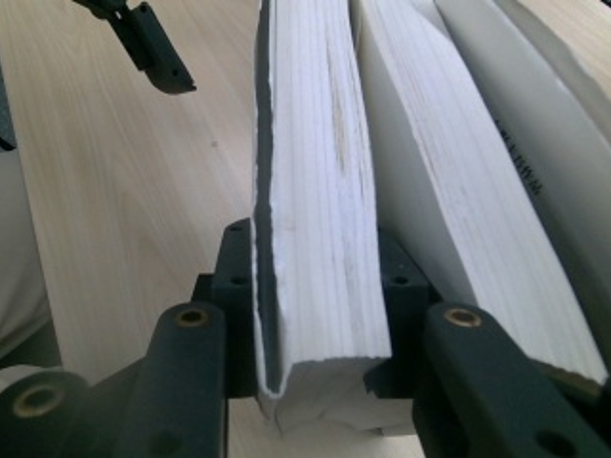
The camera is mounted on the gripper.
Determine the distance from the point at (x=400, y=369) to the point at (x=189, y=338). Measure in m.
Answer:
0.040 metres
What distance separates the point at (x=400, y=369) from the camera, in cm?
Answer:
8.0 centimetres
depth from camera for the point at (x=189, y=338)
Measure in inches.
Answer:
2.5 inches
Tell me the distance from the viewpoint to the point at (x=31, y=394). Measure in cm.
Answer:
5.4 centimetres
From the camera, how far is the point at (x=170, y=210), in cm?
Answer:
30.5 centimetres
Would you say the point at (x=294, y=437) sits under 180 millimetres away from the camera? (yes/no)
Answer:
No
